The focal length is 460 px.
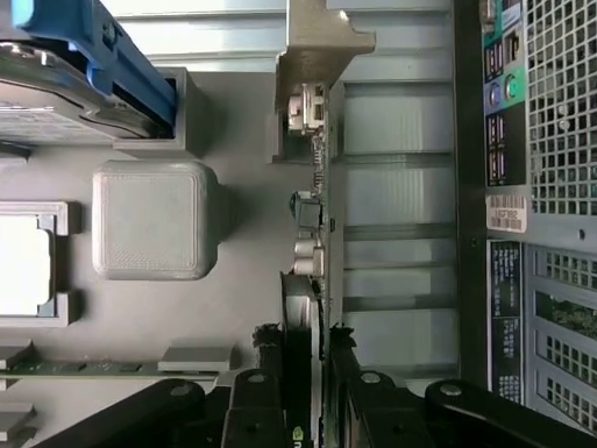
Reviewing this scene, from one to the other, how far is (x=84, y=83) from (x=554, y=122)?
0.171 meters

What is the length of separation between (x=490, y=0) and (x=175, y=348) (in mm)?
239

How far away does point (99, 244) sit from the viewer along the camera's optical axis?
0.107 metres

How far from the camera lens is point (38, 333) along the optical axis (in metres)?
0.242

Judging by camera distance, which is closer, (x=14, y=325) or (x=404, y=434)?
(x=404, y=434)

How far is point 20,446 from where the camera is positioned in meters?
0.232

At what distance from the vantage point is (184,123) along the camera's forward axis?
205 millimetres

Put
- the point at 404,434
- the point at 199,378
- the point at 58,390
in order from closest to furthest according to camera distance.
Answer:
the point at 404,434, the point at 199,378, the point at 58,390

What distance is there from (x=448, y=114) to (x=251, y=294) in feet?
0.481

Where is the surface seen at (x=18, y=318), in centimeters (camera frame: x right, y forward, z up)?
(-14.4, 22.9, -4.8)

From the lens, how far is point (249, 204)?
0.248 metres

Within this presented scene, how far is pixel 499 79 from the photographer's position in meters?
0.224

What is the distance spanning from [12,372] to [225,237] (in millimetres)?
123

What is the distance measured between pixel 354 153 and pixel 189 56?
106 millimetres

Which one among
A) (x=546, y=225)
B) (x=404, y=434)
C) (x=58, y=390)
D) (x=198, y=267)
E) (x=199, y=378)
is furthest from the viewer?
(x=58, y=390)

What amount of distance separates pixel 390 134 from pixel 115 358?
0.194 meters

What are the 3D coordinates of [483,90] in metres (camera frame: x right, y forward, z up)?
(0.096, 0.239, 0.070)

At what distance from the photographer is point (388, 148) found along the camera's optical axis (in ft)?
0.837

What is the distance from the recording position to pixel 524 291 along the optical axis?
24.5 centimetres

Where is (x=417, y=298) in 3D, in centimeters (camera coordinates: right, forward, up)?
(6.6, 26.0, -4.1)

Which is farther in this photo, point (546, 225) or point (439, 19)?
point (439, 19)

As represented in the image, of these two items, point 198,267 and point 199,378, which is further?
point 199,378

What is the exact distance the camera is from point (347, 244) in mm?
258
